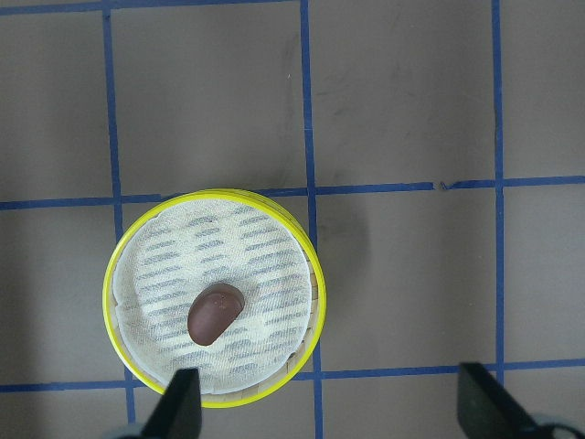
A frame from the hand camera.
<question>i need the depth for the surface at <285, 307>
(Unit: cm)</question>
<answer>45</answer>
<question>i need the depth for the surface at <8, 83>
(Unit: cm)</question>
<answer>52</answer>
<question>i need the depth for the surface at <398, 316>
(Unit: cm)</question>
<answer>55</answer>
<question>i need the depth for the surface at <122, 407>
(Unit: cm)</question>
<answer>55</answer>
<question>i need the depth for the surface at <481, 346>
(Unit: cm)</question>
<answer>55</answer>
<question>i need the depth for the surface at <432, 339>
(Unit: cm)</question>
<answer>55</answer>
<question>depth from camera for the surface at <323, 342>
(Unit: cm)</question>
<answer>55</answer>
<question>What's the as-the-crow-flies distance from the surface at <398, 316> to the surface at <481, 346>, in cm?</question>
<answer>12</answer>
